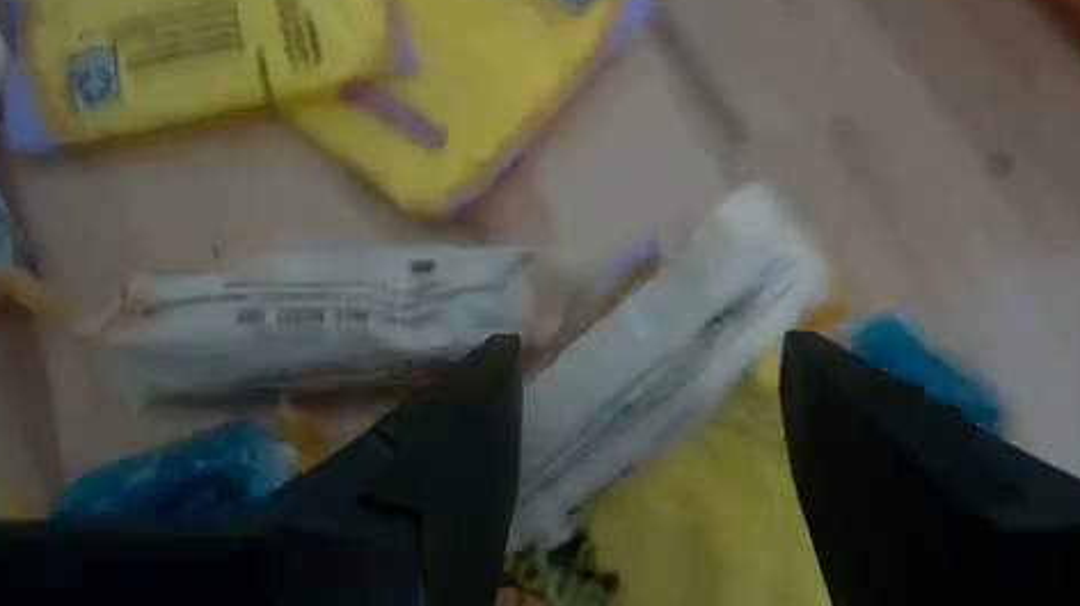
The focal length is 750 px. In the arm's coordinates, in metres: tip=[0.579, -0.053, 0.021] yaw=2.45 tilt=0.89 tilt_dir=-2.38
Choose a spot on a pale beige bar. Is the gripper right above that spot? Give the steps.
Pale beige bar: pixel (662, 364)
Where the gripper would land: (621, 383)
Offset right in the picture: about 0.007 m
Offset up in the picture: about 0.004 m
Picture right, in the arm's axes = (cos(yaw), sin(yaw)) = (cos(2.45), sin(2.45)) = (-0.770, 0.638)
Picture up, in the arm's axes = (-sin(yaw), cos(yaw)) = (-0.638, -0.770)
Move = offset right * picture right + offset up * picture up = 0.007 * (-0.770, 0.638) + 0.004 * (-0.638, -0.770) = (-0.008, 0.001) m
Target = tip + move = (0.579, -0.053) + (-0.008, 0.001) = (0.571, -0.052) m
Length of the move = sqrt((-0.008)^2 + 0.001^2) = 0.008 m
Lined up (within 0.02 m)? 0.008 < 0.02, so yes
